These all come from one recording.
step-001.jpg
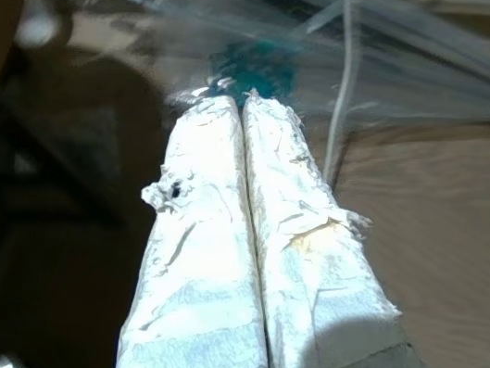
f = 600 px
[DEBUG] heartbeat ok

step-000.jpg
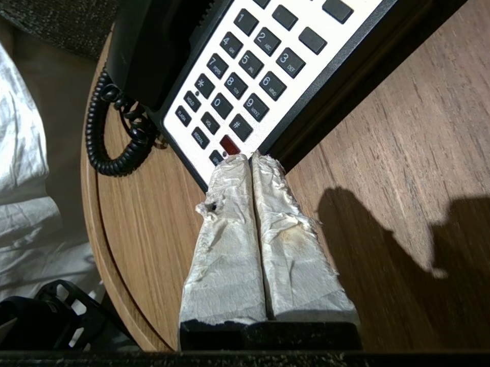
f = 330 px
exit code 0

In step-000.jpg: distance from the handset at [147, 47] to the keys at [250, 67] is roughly 68mm
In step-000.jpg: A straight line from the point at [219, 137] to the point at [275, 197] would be 115mm long.
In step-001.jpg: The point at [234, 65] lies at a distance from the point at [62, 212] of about 304mm.
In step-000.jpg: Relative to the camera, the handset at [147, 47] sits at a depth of 202mm.
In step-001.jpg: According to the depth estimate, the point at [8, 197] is 780mm from the camera.
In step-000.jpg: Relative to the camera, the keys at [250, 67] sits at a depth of 188mm.
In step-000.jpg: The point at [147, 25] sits 193mm from the camera.
